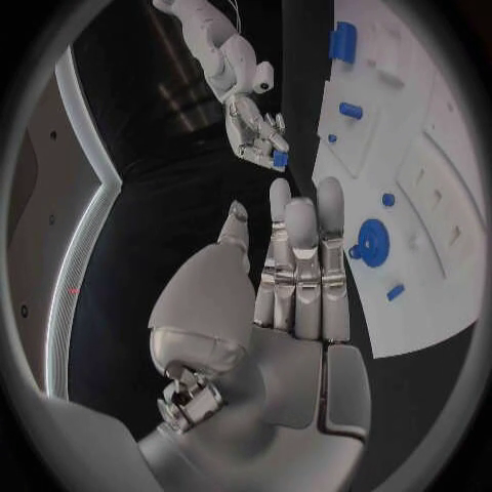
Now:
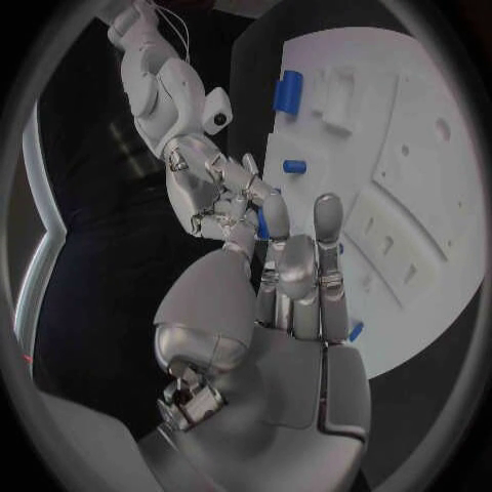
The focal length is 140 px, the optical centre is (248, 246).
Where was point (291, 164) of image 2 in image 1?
[348, 109]
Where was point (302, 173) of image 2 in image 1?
[358, 119]
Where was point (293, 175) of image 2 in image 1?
[350, 120]
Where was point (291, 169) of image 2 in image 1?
[348, 114]
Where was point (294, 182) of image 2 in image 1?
[350, 128]
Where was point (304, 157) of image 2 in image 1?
[361, 103]
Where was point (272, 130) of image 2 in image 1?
[328, 77]
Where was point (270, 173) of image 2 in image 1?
[326, 118]
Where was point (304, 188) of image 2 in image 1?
[360, 133]
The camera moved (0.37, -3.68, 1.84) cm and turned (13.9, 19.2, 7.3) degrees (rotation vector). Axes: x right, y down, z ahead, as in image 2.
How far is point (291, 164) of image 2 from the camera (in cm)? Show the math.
Match in image 1: (348, 109)
Lens distortion: too large to triangulate
Estimated depth ≈ 17.9 cm
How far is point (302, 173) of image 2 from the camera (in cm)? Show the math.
Match in image 1: (358, 119)
Lens distortion: too large to triangulate
Estimated depth ≈ 19.8 cm
